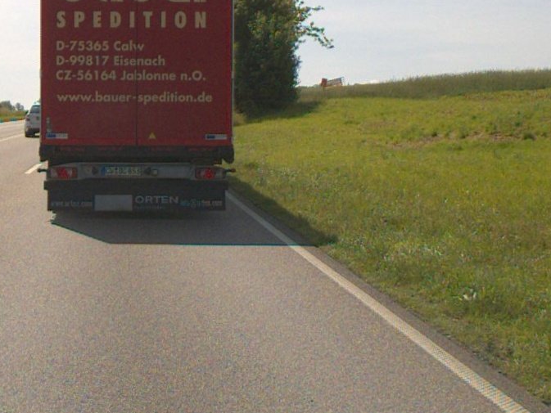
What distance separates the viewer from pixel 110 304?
9949 mm

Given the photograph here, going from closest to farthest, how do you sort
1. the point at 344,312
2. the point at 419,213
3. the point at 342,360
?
the point at 342,360
the point at 344,312
the point at 419,213

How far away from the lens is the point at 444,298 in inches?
421

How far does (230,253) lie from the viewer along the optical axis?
13.4 m

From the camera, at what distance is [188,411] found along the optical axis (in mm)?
6626

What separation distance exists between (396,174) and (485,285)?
16.9 metres

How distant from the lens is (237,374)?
7536mm

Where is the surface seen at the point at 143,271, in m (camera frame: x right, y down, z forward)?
(-1.19, 0.56, 11.95)

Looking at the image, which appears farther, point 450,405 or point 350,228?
point 350,228

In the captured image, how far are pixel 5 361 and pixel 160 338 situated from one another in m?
1.28

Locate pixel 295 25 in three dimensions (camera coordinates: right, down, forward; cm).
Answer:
(117, -1010, 7778)

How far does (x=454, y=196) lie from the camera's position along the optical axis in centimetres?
2074

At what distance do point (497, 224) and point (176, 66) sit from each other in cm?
439

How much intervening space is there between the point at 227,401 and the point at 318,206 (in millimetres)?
12746

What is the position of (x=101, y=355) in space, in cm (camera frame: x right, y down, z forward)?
(-104, 85, 794)

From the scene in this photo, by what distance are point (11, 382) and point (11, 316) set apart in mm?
2200

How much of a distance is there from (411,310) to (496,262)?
2.29 meters

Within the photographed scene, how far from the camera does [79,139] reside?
54.8 ft

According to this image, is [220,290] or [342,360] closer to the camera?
[342,360]

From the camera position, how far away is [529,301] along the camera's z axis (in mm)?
10077

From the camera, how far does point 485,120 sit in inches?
1936

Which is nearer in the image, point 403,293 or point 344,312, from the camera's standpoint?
point 344,312

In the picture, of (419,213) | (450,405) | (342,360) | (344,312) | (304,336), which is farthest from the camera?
(419,213)
